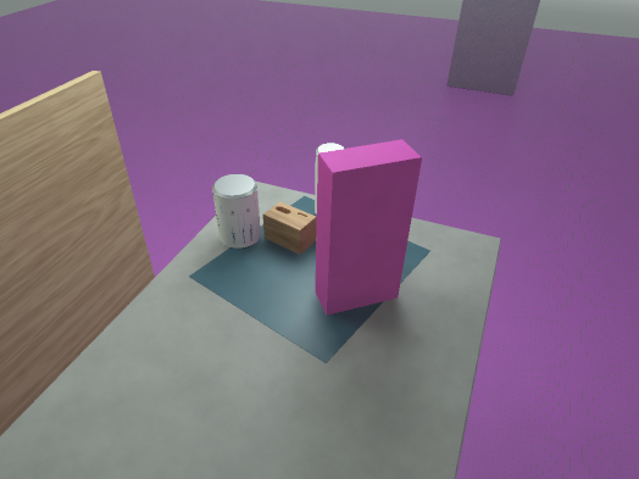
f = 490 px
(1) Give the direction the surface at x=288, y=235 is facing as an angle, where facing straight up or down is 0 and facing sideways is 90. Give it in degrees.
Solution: 90°.
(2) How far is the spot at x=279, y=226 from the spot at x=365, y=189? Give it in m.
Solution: 0.254 m.
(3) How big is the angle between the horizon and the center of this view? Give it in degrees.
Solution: 38°.
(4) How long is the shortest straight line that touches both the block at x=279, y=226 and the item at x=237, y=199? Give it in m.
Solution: 0.007 m.
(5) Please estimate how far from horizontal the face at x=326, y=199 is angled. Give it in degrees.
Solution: 90°.
